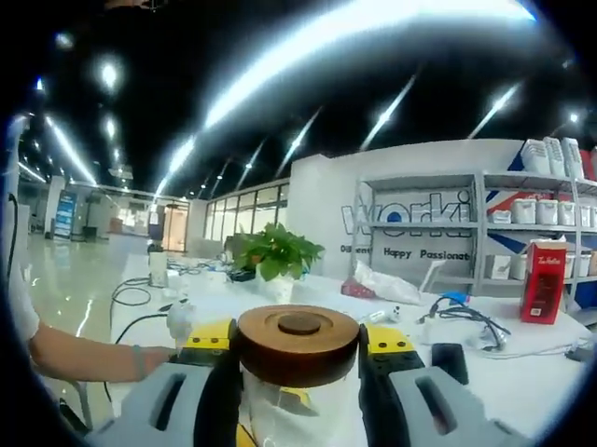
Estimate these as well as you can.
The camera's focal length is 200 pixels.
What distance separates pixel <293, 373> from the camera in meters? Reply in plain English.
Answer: The z-distance from the camera to pixel <293, 373> is 0.07 meters.
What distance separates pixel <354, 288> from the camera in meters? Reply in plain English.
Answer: Pixel <354, 288> sits 0.83 meters from the camera.
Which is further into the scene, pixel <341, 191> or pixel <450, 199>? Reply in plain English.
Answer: Checking pixel <341, 191> against pixel <450, 199>, the farther from the camera turns out to be pixel <341, 191>.
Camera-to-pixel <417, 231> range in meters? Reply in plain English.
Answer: Pixel <417, 231> lies at roughly 2.39 meters from the camera.
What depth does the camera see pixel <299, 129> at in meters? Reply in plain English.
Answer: The z-distance from the camera to pixel <299, 129> is 3.11 meters.
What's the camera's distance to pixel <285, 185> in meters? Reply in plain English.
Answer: The depth of pixel <285, 185> is 4.74 meters.
